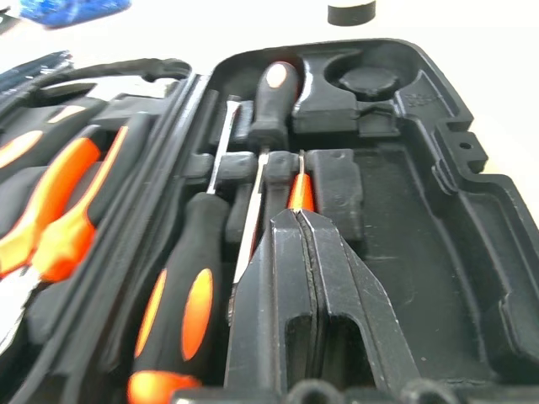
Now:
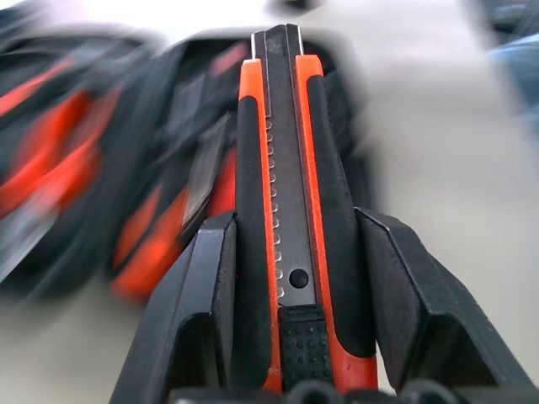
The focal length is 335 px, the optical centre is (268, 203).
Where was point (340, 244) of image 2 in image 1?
moved
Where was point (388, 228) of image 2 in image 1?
on the gripper
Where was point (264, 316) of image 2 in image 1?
moved
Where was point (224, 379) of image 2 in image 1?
on the gripper
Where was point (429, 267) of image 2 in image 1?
on the gripper
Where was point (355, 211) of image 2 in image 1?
on the gripper
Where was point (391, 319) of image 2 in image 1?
on the gripper
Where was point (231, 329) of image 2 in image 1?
on the gripper
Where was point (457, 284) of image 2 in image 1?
on the gripper
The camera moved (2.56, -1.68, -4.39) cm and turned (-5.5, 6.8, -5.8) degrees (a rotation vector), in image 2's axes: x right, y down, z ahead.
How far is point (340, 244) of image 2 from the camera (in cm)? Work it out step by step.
In image 1: it moved, so can't triangulate
Depth by eye ≈ 8.3 cm
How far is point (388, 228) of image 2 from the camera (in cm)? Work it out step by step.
In image 1: it moves with the camera, so can't triangulate
Depth by eye ≈ 7.1 cm
